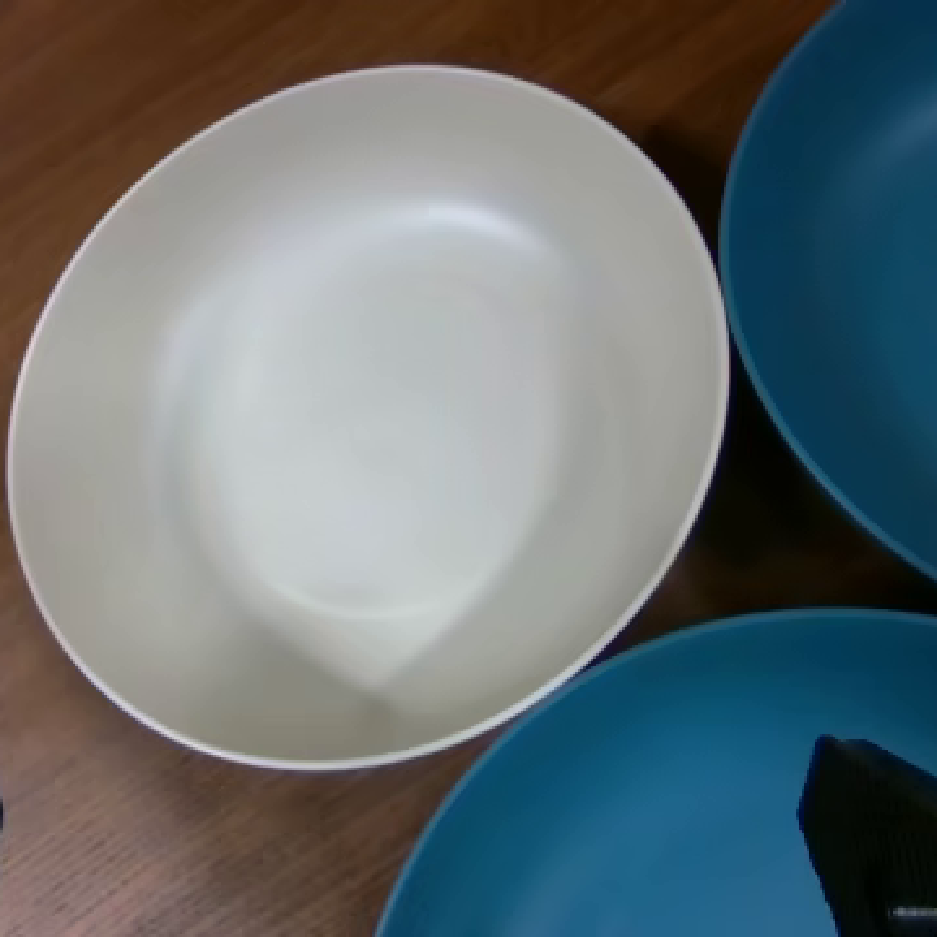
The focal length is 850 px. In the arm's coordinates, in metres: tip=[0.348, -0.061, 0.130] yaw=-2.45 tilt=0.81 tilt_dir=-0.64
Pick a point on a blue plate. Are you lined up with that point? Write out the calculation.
Blue plate: pixel (618, 828)
Where the gripper would land, going straight down: (536, 775)
Offset right in the picture ≈ 0.016 m
Offset up in the picture ≈ -0.012 m
Picture right, in the arm's axes = (cos(yaw), sin(yaw)) = (cos(-2.45), sin(-2.45)) = (-0.770, -0.638)
Picture up, in the arm's axes = (-sin(yaw), cos(yaw)) = (0.638, -0.770)
Move = offset right × picture right + offset up × picture up = 0.016 × (-0.770, -0.638) + (-0.012) × (0.638, -0.770) = (-0.020, -0.001) m
Goal = tip + move = (0.348, -0.061) + (-0.020, -0.001) = (0.328, -0.062) m
Distance to move = √((-0.020)² + (-0.001)²) = 0.02002 m
Lined up (within 0.02 m)? 0.02002 ≥ 0.02, so no
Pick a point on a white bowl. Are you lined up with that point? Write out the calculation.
White bowl: pixel (373, 381)
Where the gripper would land, going straight down: (536, 775)
Offset right in the picture ≈ -0.053 m
Offset up in the picture ≈ 0.121 m
Picture right, in the arm's axes = (cos(yaw), sin(yaw)) = (cos(-2.45), sin(-2.45)) = (-0.770, -0.638)
Picture up, in the arm's axes = (-sin(yaw), cos(yaw)) = (0.638, -0.770)
Move = offset right × picture right + offset up × picture up = -0.053 × (-0.770, -0.638) + 0.121 × (0.638, -0.770) = (0.118, -0.059) m
Goal = tip + move = (0.348, -0.061) + (0.118, -0.059) = (0.466, -0.120) m
Distance to move = √(0.118² + (-0.059)²) = 0.132 m
Lined up (within 0.02 m)? 0.132 ≥ 0.02, so no
